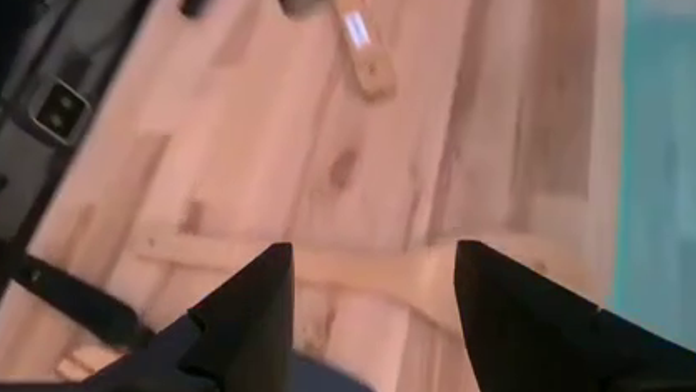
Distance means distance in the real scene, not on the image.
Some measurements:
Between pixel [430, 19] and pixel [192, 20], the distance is 23 cm.
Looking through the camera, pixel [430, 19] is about 41 cm away.
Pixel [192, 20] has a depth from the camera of 50 cm.
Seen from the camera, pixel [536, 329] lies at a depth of 7 cm.
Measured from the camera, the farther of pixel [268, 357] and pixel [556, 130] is pixel [556, 130].
